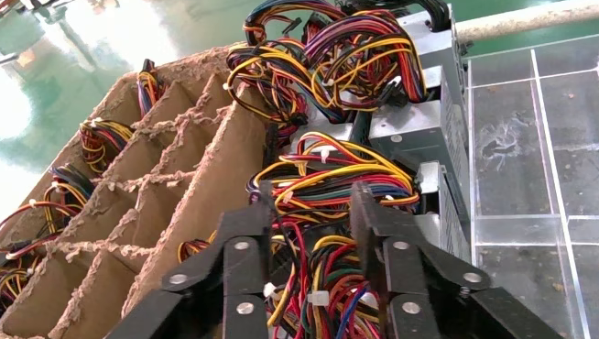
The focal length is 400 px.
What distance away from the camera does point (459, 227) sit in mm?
361

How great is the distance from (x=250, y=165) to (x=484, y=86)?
34.5 centimetres

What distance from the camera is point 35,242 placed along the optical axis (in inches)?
15.45

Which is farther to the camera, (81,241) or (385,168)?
(81,241)

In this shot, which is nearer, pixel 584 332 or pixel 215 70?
pixel 584 332

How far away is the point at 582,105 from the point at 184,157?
46.3 centimetres

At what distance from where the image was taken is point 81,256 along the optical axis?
390mm

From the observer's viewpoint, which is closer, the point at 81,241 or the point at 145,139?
the point at 81,241

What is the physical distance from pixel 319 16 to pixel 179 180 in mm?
239

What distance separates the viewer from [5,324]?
1.165ft

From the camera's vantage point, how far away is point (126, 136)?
51.0 centimetres

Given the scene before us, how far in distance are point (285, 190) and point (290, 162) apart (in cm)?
4.1

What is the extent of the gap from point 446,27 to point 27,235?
0.527 m

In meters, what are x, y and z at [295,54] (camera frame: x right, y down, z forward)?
(-0.004, -0.108, 0.383)

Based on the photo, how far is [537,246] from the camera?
385 millimetres

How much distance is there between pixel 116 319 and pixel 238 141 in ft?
0.678

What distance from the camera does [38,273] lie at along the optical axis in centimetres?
38.8

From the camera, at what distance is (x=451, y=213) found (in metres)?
0.338

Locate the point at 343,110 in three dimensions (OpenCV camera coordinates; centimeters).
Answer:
(4.1, -5.6, 38.5)

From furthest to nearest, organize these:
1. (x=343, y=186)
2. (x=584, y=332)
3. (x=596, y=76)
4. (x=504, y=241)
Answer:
(x=596, y=76) → (x=504, y=241) → (x=584, y=332) → (x=343, y=186)

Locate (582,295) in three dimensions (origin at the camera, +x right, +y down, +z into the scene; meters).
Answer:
(0.243, 0.108, 0.343)

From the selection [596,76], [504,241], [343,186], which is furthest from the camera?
[596,76]

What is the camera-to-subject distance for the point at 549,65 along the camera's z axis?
20.13 inches
